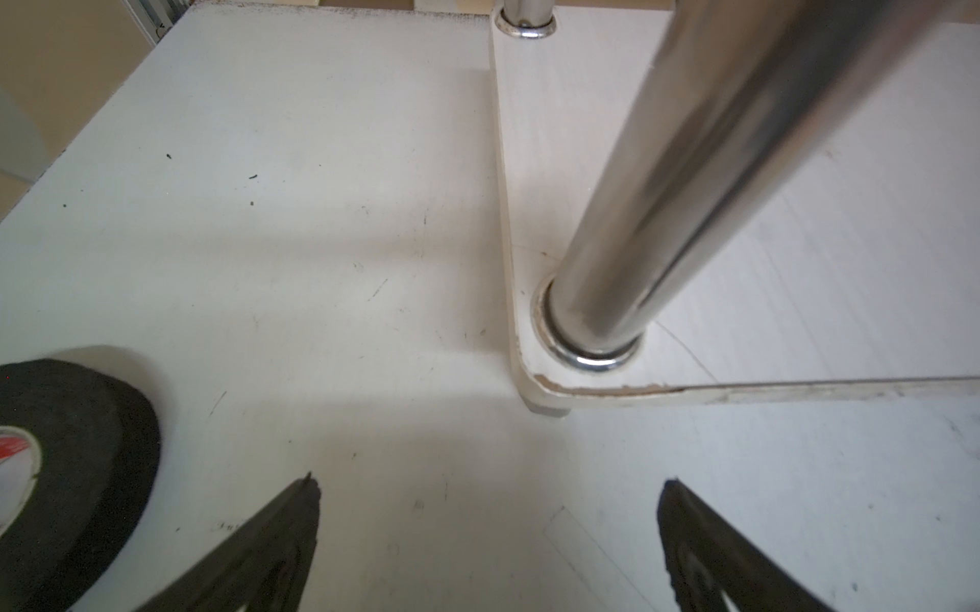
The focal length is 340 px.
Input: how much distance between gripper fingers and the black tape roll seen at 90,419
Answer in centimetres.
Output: ~14.3 cm
